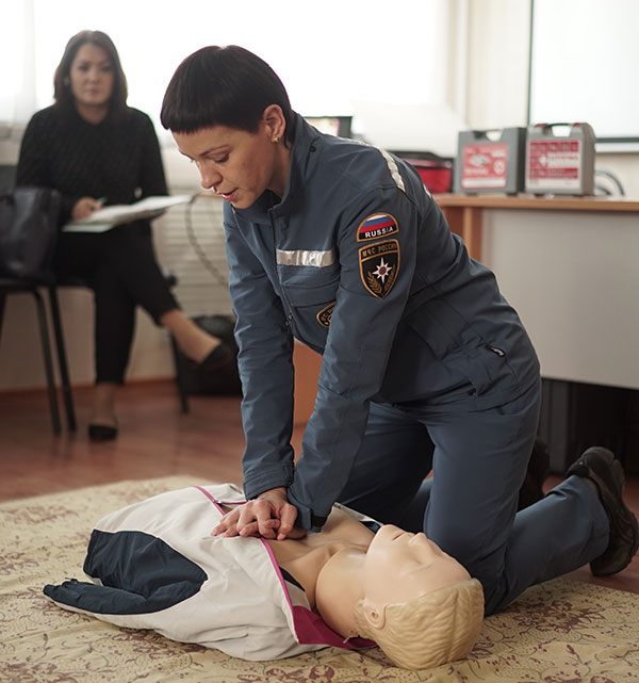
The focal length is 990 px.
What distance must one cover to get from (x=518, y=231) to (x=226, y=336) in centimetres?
143

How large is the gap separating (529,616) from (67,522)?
101 centimetres

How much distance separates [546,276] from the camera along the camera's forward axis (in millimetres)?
2500

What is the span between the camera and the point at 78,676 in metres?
1.33

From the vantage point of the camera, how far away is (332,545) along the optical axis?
1.47 metres

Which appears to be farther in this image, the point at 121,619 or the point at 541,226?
the point at 541,226

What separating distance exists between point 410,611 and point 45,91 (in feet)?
9.15

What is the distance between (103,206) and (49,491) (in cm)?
113

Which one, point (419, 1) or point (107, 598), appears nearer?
point (107, 598)

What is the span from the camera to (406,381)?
154cm

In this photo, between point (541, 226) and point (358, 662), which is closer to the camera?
point (358, 662)

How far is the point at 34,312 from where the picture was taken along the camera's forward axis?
358 cm

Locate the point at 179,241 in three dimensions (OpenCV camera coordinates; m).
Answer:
(-0.56, -0.40, 3.94)

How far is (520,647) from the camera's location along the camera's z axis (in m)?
1.45

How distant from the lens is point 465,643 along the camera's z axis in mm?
1290

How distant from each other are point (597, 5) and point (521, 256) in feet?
6.43

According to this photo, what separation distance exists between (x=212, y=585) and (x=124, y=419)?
200 centimetres

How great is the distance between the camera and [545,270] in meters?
2.50

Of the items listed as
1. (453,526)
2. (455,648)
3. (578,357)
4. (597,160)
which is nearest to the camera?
(455,648)

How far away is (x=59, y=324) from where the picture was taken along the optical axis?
3123mm

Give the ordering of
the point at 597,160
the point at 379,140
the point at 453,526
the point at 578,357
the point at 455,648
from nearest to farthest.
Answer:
the point at 455,648, the point at 453,526, the point at 578,357, the point at 379,140, the point at 597,160

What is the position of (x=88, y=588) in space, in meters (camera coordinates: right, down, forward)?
(-0.36, 0.38, 1.54)

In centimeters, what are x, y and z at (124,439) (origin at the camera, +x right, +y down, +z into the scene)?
(-59, 30, 300)
